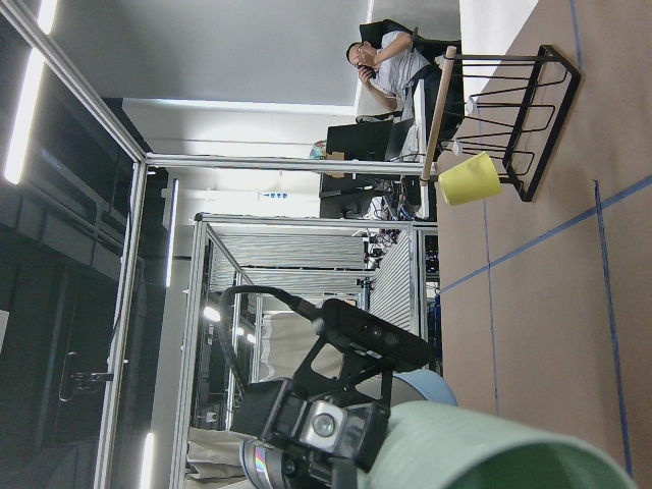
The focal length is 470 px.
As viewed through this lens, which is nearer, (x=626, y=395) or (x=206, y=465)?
(x=626, y=395)

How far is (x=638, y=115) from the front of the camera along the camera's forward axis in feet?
1.775

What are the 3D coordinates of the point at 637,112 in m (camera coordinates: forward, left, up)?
(0.543, -0.359, 0.151)

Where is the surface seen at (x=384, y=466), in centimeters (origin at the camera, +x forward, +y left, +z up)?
(19.7, -2.4, -9.4)

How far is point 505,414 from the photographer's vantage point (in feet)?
2.962

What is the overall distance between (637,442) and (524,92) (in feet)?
1.933

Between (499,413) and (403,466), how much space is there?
84.3cm

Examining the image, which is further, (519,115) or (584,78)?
(519,115)

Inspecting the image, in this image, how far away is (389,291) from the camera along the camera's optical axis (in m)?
2.658

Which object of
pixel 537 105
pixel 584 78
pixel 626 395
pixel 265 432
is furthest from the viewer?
pixel 537 105

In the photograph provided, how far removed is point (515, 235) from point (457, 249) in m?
0.369

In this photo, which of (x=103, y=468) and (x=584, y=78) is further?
(x=103, y=468)

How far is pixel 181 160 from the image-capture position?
1425 millimetres

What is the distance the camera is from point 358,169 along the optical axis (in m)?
1.452

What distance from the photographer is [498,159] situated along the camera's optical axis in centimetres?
94.9

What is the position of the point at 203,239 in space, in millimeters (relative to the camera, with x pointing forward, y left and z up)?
(2073, 546, 13)

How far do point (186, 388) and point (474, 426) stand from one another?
6.326 feet

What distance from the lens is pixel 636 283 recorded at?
21.23 inches

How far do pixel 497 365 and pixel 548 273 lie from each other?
0.935 ft

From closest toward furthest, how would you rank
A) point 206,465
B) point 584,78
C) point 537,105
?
point 584,78 < point 537,105 < point 206,465

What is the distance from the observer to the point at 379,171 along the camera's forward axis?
4.754 feet

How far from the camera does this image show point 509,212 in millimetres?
906

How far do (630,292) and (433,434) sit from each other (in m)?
0.470
